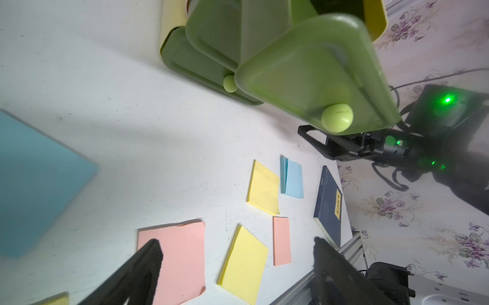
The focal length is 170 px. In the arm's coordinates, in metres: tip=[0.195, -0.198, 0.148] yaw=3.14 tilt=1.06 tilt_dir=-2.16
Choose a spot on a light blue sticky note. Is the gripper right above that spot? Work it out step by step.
Light blue sticky note: pixel (291, 169)
Where the gripper would land: (154, 232)
Offset right in the image ≈ 0.277 m
Offset up in the image ≈ 0.108 m
Image right, in the arm's axes = (cos(yaw), sin(yaw)) = (cos(3.14), sin(3.14)) = (-1.000, 0.002)
Image up, in the arm's axes = (-sin(yaw), cos(yaw)) = (-0.002, -1.000)
Move = offset right × image right + offset up × image up = 0.277 × (-1.000, 0.002) + 0.108 × (-0.002, -1.000) = (-0.277, -0.107) m
Target = tip + move = (0.195, -0.198) + (-0.277, -0.107) = (-0.082, -0.305) m
Length of the move = √((-0.277)² + (-0.107)²) = 0.297 m
Lined up (within 0.02 m)? 0.297 ≥ 0.02, so no
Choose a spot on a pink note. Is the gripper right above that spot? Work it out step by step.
Pink note: pixel (282, 256)
Where the gripper would land: (154, 232)
Offset right in the image ≈ 0.238 m
Offset up in the image ≈ -0.054 m
Image right, in the arm's axes = (cos(yaw), sin(yaw)) = (cos(3.14), sin(3.14)) = (-1.000, 0.002)
Image up, in the arm's axes = (-sin(yaw), cos(yaw)) = (-0.002, -1.000)
Move = offset right × image right + offset up × image up = 0.238 × (-1.000, 0.002) + (-0.054) × (-0.002, -1.000) = (-0.238, 0.054) m
Target = tip + move = (0.195, -0.198) + (-0.238, 0.054) = (-0.043, -0.144) m
Length of the move = √((-0.238)² + 0.054²) = 0.244 m
Lined up (within 0.02 m)? 0.244 ≥ 0.02, so no
